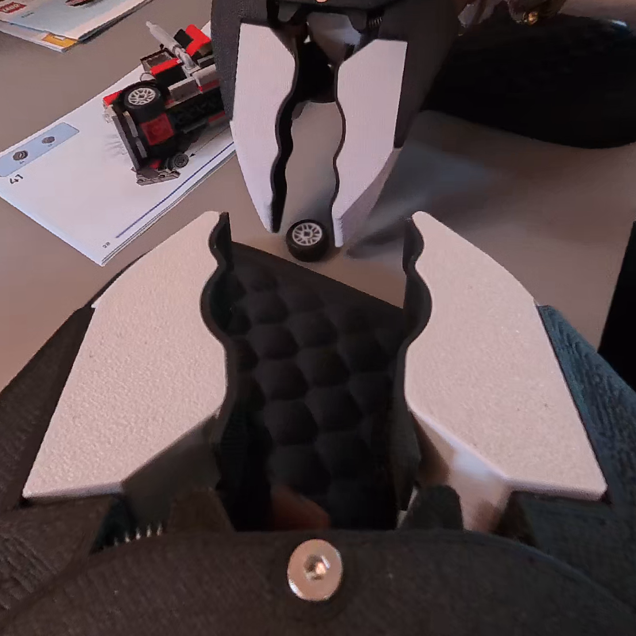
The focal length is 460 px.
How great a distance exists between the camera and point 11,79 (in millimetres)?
329

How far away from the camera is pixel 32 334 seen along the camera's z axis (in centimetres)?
21.6

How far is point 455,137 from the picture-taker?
0.267 meters

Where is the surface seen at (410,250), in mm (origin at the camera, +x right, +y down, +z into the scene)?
(24, -19, 120)

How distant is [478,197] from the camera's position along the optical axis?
0.242 m

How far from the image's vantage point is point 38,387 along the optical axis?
7.8 centimetres

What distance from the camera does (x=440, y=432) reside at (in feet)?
0.232

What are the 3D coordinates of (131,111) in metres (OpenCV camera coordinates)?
(-0.102, -0.115, 0.239)

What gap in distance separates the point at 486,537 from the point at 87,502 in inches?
1.94

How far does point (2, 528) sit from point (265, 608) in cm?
3.5

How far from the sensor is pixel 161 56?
10.31 inches

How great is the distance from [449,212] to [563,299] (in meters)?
0.069

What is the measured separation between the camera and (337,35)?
188 mm

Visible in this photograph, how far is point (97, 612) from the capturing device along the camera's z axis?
0.169ft

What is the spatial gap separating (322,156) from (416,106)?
0.331 ft

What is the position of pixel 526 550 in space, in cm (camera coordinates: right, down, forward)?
(2.3, 2.5, 5.6)
